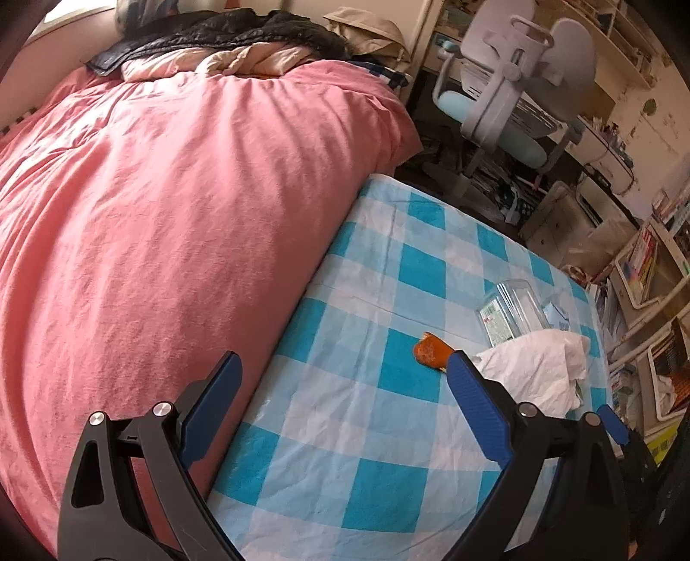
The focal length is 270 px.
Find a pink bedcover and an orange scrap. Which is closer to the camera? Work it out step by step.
Pink bedcover: at (172, 207), depth: about 17.8 cm
Orange scrap: at (431, 352), depth: about 20.7 cm
Compare the depths: 17.8 < 20.7
Answer: pink bedcover
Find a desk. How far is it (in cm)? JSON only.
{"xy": [366, 431], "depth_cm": 16.8}
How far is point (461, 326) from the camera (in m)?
0.25
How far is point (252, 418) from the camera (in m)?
0.15
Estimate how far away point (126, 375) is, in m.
0.11
